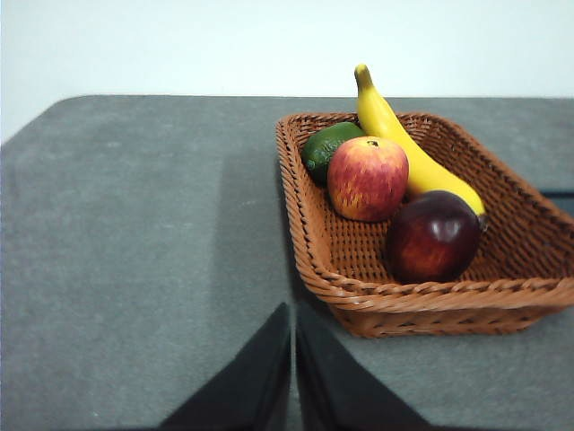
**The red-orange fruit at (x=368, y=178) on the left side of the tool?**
no

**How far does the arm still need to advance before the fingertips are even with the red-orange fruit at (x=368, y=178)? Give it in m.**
0.213 metres or so.

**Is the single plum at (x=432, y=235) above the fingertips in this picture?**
Yes.

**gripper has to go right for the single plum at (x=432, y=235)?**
yes

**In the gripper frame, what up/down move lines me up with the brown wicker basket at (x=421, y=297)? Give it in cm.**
Move the gripper 4.4 centimetres down.

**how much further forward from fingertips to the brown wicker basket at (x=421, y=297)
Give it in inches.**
The brown wicker basket at (x=421, y=297): 3.2 inches.

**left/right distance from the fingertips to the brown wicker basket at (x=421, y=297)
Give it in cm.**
6.6 centimetres to the right or so.

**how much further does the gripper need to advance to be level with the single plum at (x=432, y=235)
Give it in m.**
Roughly 0.140 metres.

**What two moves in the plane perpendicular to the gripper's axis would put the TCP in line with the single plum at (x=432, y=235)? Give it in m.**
Move the gripper 0.089 metres to the right and 0.034 metres down.

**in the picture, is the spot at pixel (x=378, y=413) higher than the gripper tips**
No.

